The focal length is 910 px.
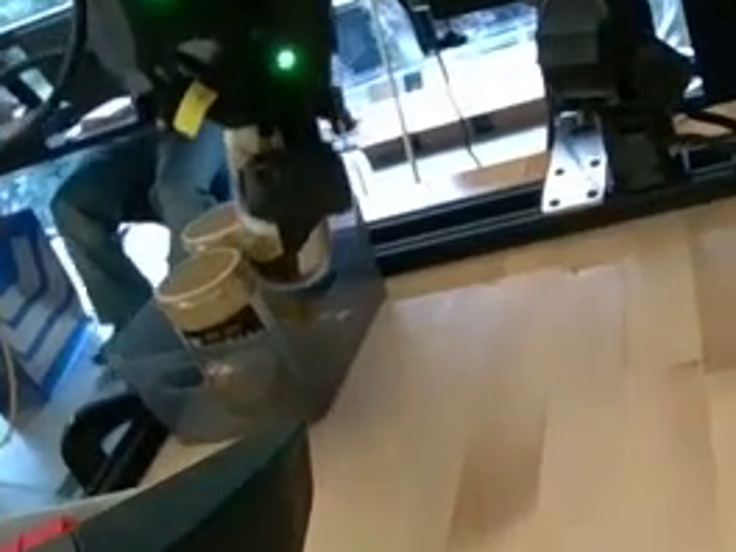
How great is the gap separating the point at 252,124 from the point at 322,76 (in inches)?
1.81

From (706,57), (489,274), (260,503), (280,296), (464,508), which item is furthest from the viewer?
(706,57)

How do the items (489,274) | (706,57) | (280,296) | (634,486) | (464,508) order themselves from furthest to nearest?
(706,57) > (489,274) > (280,296) > (464,508) > (634,486)

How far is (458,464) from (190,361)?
0.629 ft

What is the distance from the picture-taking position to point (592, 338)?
56.6 cm

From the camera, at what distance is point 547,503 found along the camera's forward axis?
45.9cm

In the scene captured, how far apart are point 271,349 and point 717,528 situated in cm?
29.9

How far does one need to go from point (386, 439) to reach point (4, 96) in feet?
8.104

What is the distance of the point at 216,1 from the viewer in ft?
1.493

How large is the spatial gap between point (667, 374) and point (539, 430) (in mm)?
82

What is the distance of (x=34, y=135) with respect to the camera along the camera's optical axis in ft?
7.306

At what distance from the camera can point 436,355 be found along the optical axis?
624mm

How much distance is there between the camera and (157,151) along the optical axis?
268.2cm

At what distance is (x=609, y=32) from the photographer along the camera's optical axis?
61.0 cm

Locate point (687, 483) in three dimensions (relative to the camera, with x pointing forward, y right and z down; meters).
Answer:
(0.430, 0.159, 0.104)

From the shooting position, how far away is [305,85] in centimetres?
50.1

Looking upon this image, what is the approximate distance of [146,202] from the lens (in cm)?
280.8

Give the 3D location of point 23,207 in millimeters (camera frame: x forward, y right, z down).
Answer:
(3186, -1122, -222)

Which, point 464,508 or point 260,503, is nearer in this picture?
point 260,503

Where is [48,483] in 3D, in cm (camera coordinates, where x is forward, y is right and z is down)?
(246.9, -81.9, 54.5)

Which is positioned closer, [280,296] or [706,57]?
[280,296]

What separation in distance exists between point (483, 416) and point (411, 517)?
8.2 centimetres

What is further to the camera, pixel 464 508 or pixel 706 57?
pixel 706 57
